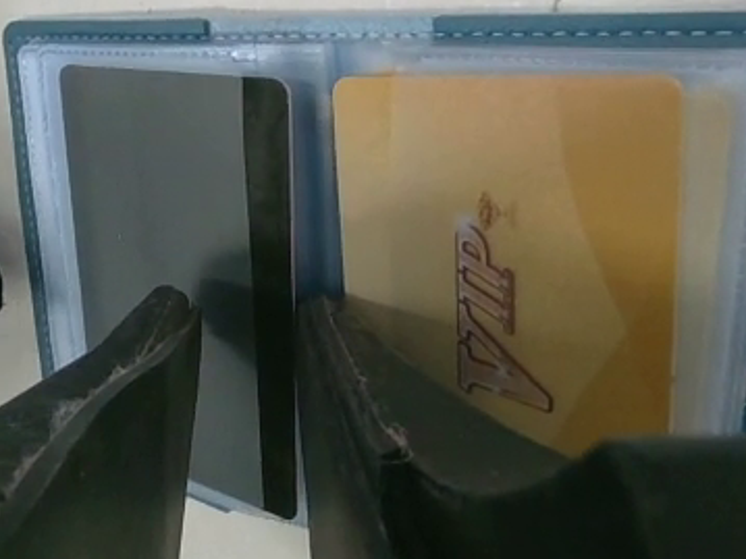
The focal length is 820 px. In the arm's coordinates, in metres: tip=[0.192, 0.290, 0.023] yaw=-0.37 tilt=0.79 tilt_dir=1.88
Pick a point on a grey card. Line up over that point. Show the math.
Grey card: pixel (179, 192)
Going straight down, the gripper lands at: (250, 316)
Offset right in the picture ≈ -0.015 m
Offset up in the picture ≈ 0.021 m
Picture right, in the arm's axes = (cos(yaw), sin(yaw)) = (cos(-0.37), sin(-0.37)) = (0.932, -0.362)
Picture up, in the arm's axes = (-sin(yaw), cos(yaw)) = (0.362, 0.932)
Move = offset right × picture right + offset up × picture up = -0.015 × (0.932, -0.362) + 0.021 × (0.362, 0.932) = (-0.006, 0.025) m
Target = tip + move = (0.192, 0.290) + (-0.006, 0.025) = (0.186, 0.315) m
Length of the move = √((-0.006)² + 0.025²) = 0.026 m
Lined up to begin with (within 0.02 m)? 0.026 ≥ 0.02, so no
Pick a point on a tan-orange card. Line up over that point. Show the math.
Tan-orange card: pixel (512, 202)
Going straight down, the gripper lands at: (250, 316)
Offset right in the picture ≈ 0.047 m
Offset up in the picture ≈ 0.030 m
Picture right, in the arm's axes = (cos(yaw), sin(yaw)) = (cos(-0.37), sin(-0.37)) = (0.932, -0.362)
Picture up, in the arm's axes = (-sin(yaw), cos(yaw)) = (0.362, 0.932)
Move = offset right × picture right + offset up × picture up = 0.047 × (0.932, -0.362) + 0.030 × (0.362, 0.932) = (0.055, 0.011) m
Target = tip + move = (0.192, 0.290) + (0.055, 0.011) = (0.247, 0.301) m
Length of the move = √(0.055² + 0.011²) = 0.056 m
Lined up to begin with (within 0.02 m)? 0.056 ≥ 0.02, so no
